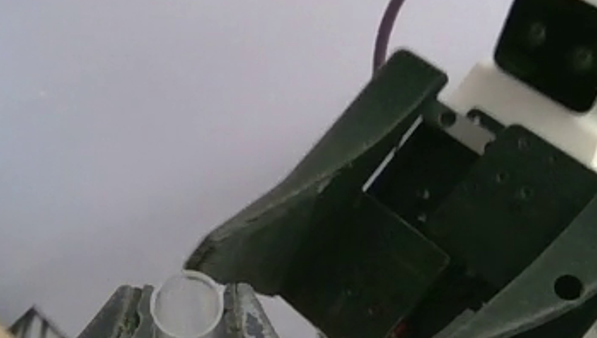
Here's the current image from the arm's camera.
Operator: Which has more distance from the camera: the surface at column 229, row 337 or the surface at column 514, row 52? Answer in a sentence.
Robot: My answer is the surface at column 514, row 52.
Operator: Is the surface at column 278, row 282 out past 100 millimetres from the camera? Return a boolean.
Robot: True
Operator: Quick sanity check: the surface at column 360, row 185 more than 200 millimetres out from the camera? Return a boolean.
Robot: True
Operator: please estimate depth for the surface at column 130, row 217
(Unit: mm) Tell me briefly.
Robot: Approximately 716 millimetres.
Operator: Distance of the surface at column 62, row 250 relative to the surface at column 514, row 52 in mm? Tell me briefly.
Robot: Estimated: 552 millimetres.
